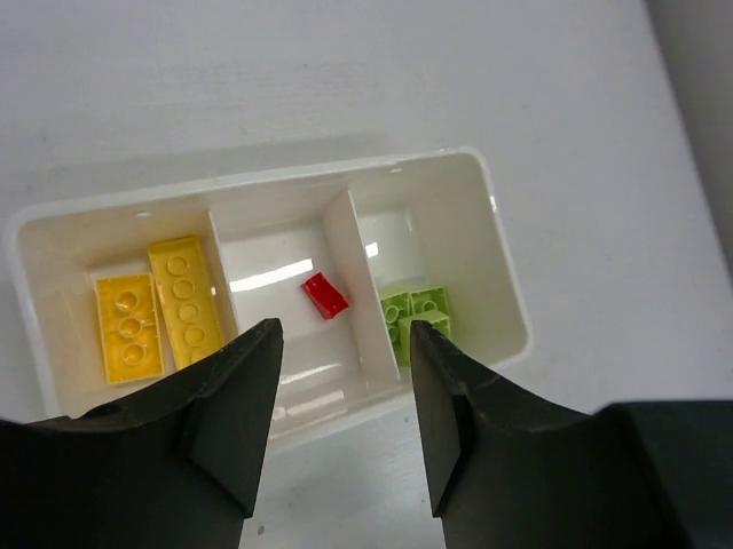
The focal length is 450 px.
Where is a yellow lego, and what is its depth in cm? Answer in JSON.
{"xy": [176, 260], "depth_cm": 29.0}
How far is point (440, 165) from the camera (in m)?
0.297
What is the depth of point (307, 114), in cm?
35.1
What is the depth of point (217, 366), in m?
0.101
